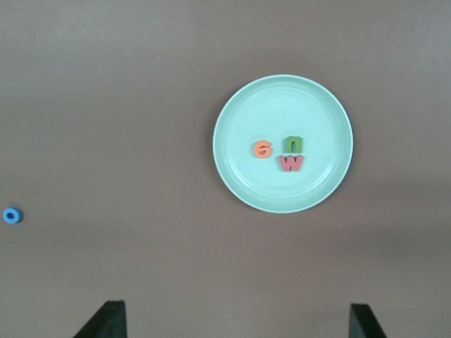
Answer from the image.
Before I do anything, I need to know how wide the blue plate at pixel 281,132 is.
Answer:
Roughly 7.8 in.
